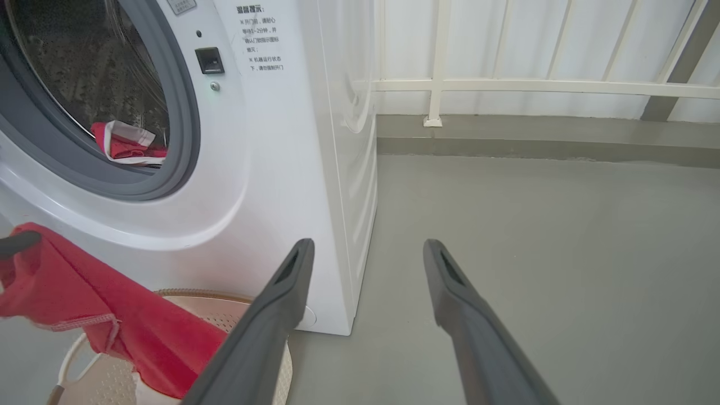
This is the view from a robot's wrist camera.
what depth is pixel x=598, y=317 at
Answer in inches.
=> 20.8 inches
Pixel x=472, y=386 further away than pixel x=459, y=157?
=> no
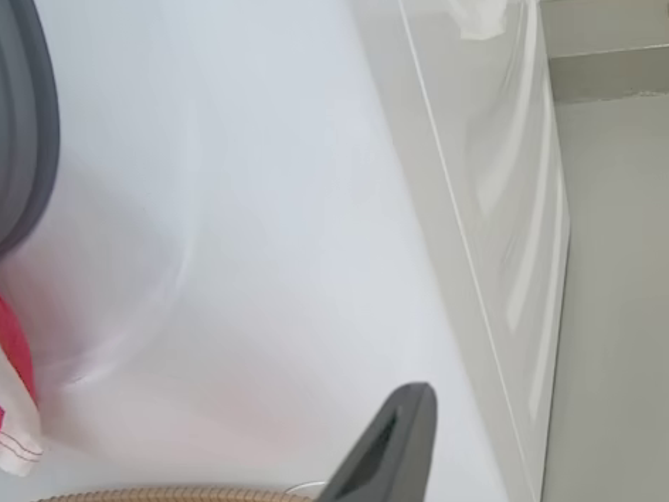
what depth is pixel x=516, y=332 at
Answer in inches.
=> 18.6 inches
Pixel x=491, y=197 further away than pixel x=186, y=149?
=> yes
